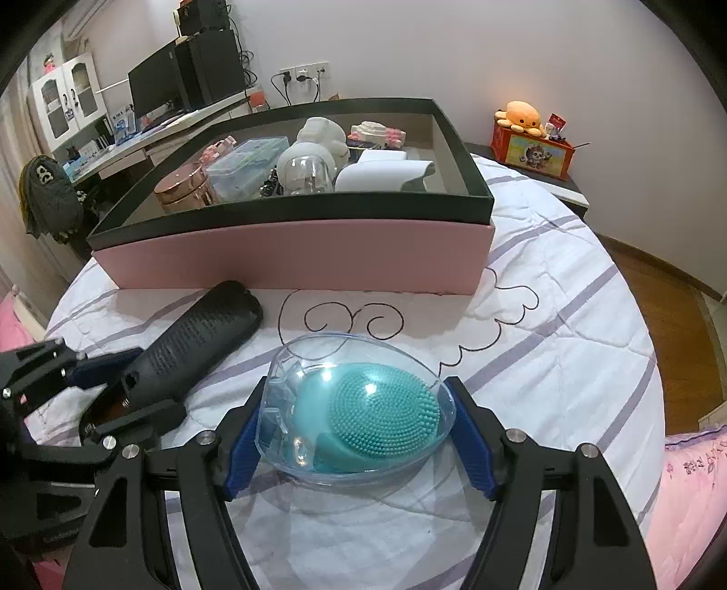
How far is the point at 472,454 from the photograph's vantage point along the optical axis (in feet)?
0.253

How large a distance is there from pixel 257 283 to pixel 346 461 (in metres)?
0.116

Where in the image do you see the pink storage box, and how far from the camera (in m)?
[300,258], 0.138 m

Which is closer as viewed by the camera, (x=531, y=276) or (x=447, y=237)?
(x=447, y=237)

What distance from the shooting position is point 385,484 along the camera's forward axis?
0.093 metres

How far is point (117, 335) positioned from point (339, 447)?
0.186 meters

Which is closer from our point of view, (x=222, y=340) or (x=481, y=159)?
(x=222, y=340)

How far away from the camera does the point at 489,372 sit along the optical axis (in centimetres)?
11.7

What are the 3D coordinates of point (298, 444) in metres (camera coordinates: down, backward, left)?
(0.043, -0.082, 0.019)

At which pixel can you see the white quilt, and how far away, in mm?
[568,345], 119 mm

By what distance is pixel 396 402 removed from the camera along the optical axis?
0.279ft

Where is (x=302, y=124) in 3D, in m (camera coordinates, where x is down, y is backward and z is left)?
(-0.221, -0.273, 0.066)

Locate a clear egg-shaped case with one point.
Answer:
(318, 363)

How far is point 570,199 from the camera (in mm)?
765

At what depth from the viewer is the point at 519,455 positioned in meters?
0.063

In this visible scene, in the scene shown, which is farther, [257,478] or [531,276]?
[531,276]

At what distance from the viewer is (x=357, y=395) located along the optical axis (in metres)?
0.087

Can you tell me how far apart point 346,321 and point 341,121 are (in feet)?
0.835

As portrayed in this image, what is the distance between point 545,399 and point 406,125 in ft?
0.967

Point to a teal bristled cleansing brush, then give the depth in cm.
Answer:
(381,408), 8.4 cm

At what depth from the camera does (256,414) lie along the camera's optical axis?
0.295 feet
